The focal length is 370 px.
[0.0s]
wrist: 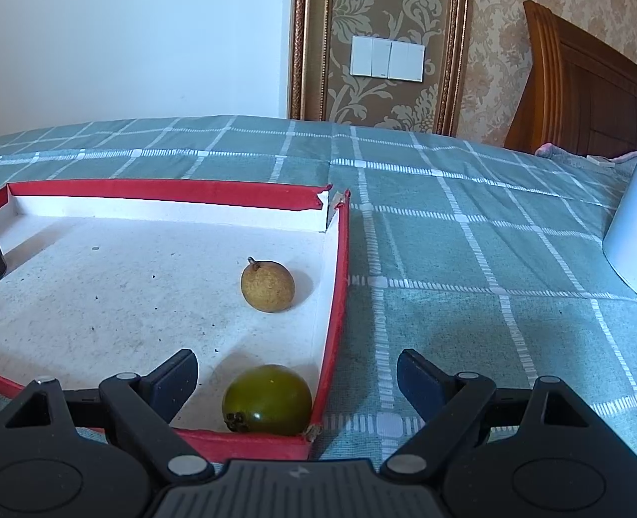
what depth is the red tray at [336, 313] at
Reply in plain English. The red tray at [336, 313] sits about 17.1 cm away.
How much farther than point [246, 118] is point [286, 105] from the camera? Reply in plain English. Just about 20.3 cm.
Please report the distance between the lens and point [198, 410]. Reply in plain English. The depth is 15.2 cm.
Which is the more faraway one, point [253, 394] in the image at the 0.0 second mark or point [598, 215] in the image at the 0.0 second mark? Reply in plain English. The more distant is point [598, 215] in the image at the 0.0 second mark.
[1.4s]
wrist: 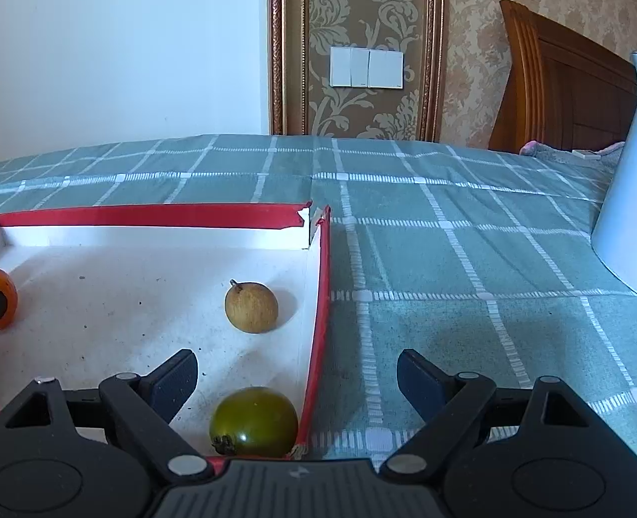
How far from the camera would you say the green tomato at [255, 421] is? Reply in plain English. 12.6 cm, roughly.
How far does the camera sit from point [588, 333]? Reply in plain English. Somewhere near 20.9 cm.
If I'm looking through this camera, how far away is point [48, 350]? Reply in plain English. Its depth is about 17.8 cm.
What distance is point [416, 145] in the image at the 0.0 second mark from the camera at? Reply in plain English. Somewhere near 48.6 cm.
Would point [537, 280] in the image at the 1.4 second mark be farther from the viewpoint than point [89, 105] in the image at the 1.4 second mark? nope
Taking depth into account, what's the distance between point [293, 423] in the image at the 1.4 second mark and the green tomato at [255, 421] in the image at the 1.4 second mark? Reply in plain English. Estimated: 1.6 cm.
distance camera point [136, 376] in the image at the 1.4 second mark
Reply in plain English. It's roughly 9.0 cm from the lens.
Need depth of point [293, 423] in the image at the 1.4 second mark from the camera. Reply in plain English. Somewhere near 13.2 cm.
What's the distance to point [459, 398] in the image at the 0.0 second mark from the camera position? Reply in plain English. It's roughly 7.9 cm from the lens.
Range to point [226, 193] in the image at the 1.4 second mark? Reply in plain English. 36.9 cm or so.
